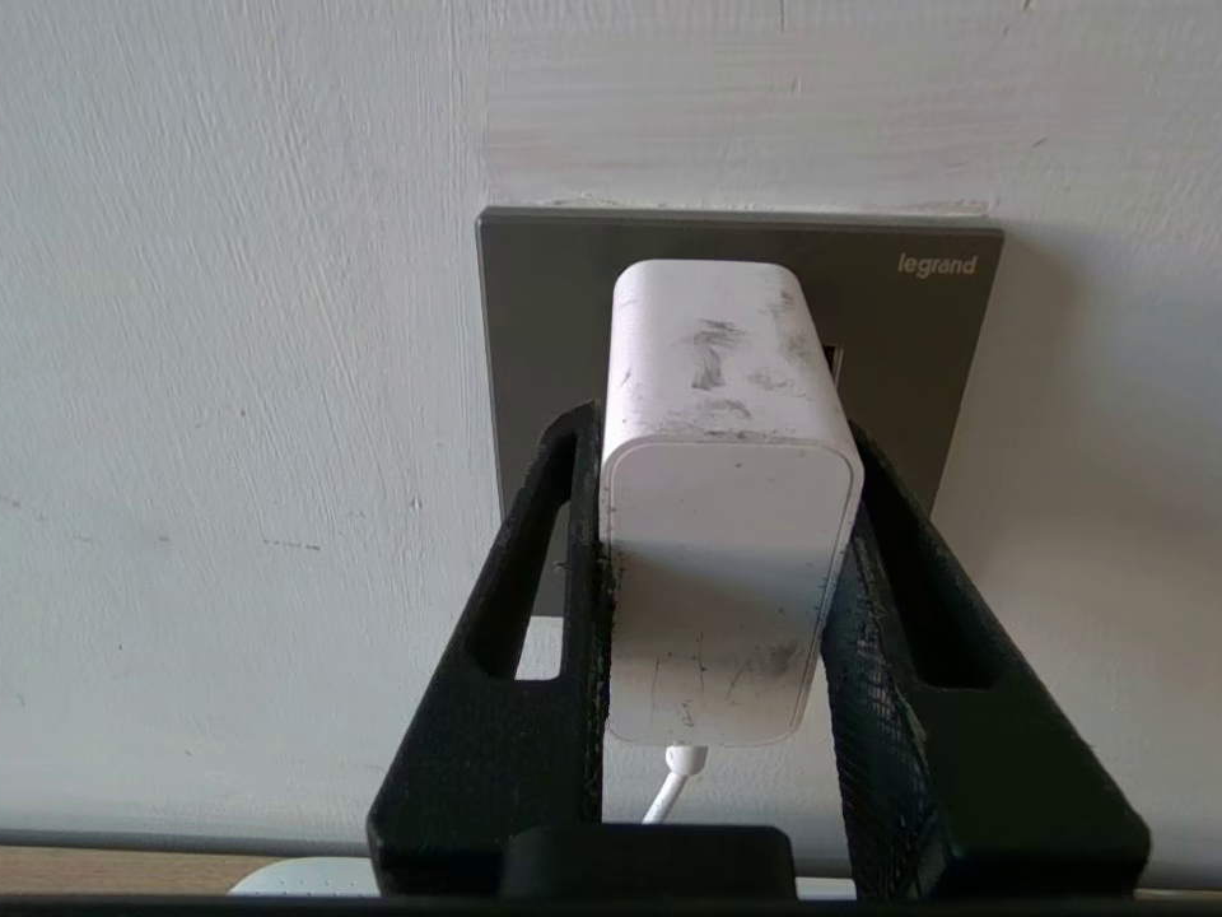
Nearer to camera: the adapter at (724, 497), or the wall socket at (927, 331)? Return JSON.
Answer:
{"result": "adapter"}
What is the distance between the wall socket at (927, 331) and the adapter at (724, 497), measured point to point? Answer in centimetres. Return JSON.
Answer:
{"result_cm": 7.5}
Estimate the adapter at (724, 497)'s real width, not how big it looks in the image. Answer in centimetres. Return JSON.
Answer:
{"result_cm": 3.0}
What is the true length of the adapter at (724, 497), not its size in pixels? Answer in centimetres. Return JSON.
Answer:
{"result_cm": 7.2}
